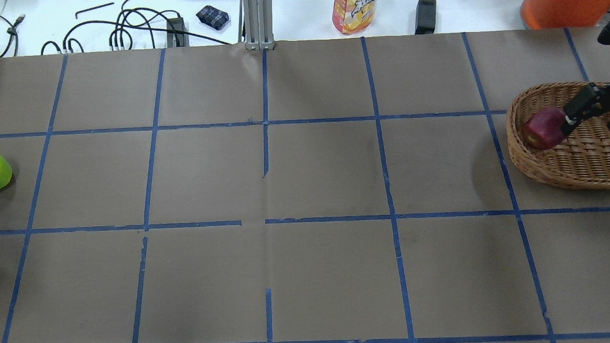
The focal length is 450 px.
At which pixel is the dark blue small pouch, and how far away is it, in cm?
(216, 18), 120.4 cm
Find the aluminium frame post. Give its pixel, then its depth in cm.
(258, 12), 97.5 cm
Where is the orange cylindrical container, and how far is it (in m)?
(537, 13), 1.106 m
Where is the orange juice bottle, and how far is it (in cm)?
(349, 15), 116.3 cm
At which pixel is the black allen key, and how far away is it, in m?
(105, 5), 1.284 m
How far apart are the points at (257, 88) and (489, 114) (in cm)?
50.6
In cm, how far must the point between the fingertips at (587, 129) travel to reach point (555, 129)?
5.2
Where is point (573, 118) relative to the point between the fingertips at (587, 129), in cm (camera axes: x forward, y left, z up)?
-5.7, 6.4, 0.6
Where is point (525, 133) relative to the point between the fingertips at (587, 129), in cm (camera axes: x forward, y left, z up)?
8.7, 5.8, 1.3
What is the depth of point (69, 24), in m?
1.24
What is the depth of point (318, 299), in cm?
81.5
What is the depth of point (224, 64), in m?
1.06
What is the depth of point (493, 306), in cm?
79.6
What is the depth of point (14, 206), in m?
0.93
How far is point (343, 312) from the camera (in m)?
0.80
